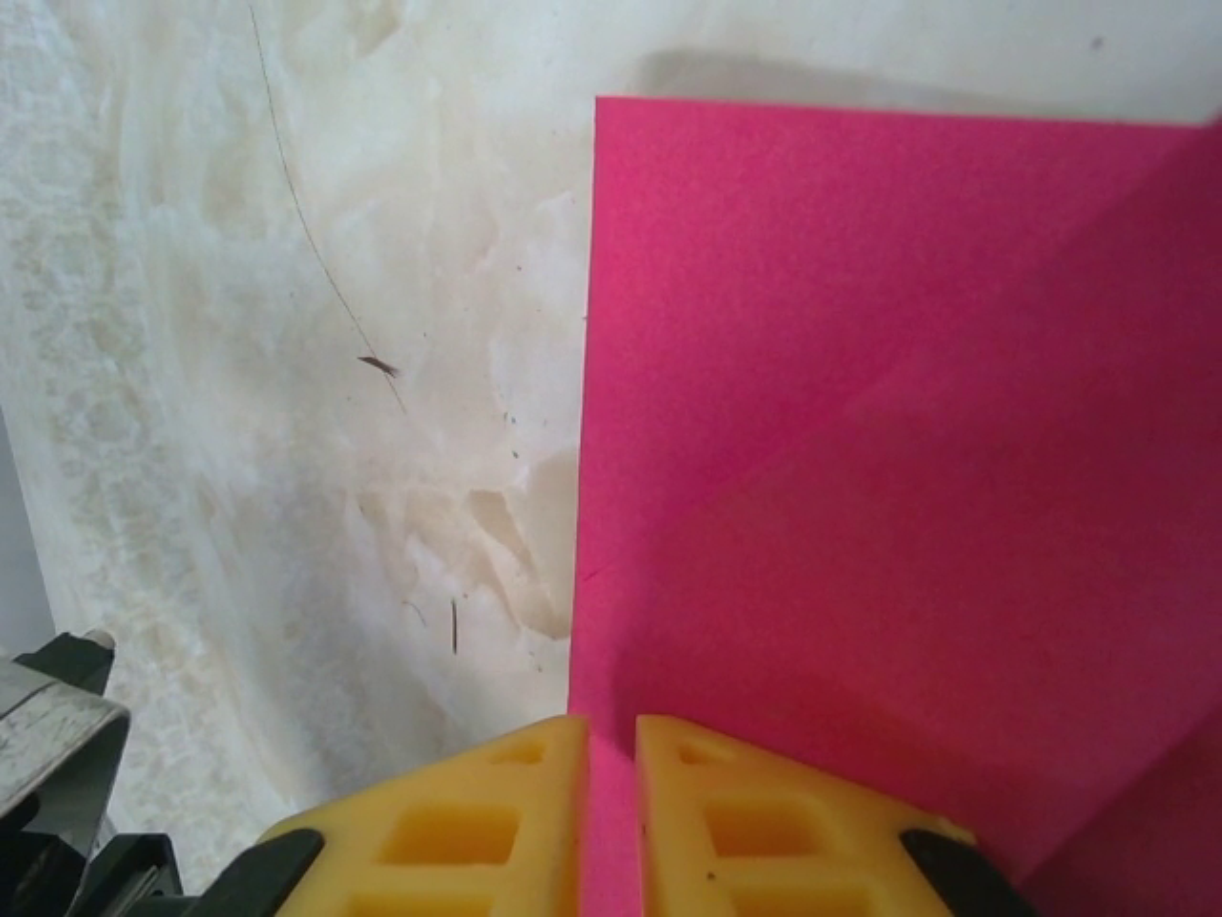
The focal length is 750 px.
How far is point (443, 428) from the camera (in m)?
0.111
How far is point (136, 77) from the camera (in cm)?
17.2
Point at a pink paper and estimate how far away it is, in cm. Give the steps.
Position in the image: (902, 526)
Edges: (896, 115), (896, 793)
Apparent size = 793 - 115 = 678 px
Real size ≈ 5.8 cm
Depth = focal length × real size / apparent size = 750 × 5.8 / 678 = 6.4 cm
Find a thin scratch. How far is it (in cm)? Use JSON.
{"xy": [298, 214], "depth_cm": 12.9}
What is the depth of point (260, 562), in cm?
17.7
